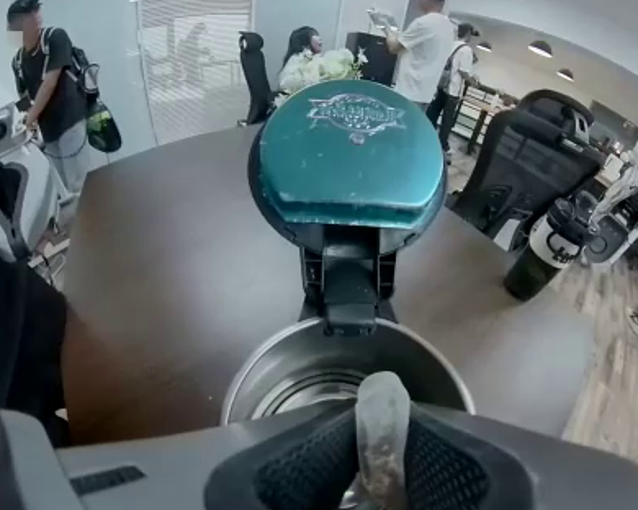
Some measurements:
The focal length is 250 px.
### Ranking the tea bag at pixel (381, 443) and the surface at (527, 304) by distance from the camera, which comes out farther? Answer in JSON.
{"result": "surface at (527, 304)"}

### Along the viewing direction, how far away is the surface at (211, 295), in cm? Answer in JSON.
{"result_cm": 36.3}

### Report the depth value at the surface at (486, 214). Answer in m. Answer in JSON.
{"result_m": 0.839}

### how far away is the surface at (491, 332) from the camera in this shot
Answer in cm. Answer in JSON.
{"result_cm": 30.6}

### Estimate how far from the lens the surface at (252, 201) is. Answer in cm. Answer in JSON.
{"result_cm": 54.5}

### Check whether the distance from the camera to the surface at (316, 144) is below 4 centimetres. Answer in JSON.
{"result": false}

